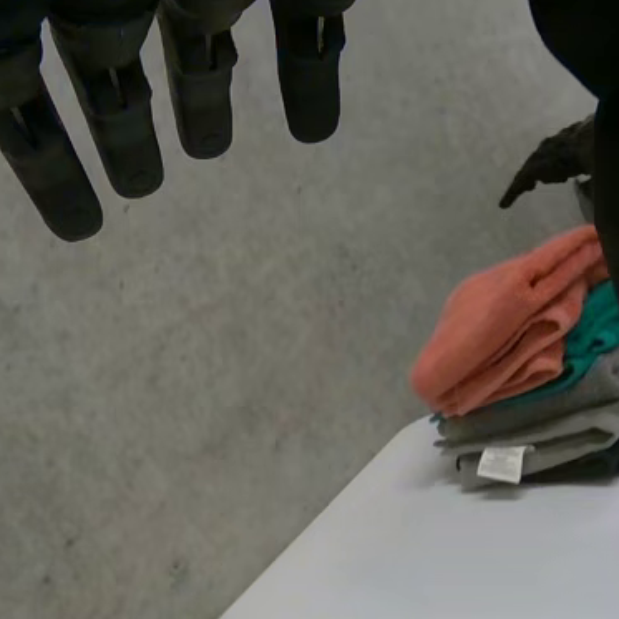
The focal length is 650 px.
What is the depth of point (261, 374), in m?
0.840
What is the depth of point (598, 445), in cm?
53.3
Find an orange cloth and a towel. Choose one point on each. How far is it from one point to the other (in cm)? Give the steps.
Orange cloth: pixel (497, 346), depth ≈ 56.9 cm
Towel: pixel (558, 442), depth ≈ 57.1 cm
Difference across the image ≈ 10.1 cm
Depth difference = 57.1 - 56.9 = 0.2 cm
Straight-line distance = √(difference across the image² + depth difference²) = √(10.1² + 0.2²) = 10.1 cm
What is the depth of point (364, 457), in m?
0.930
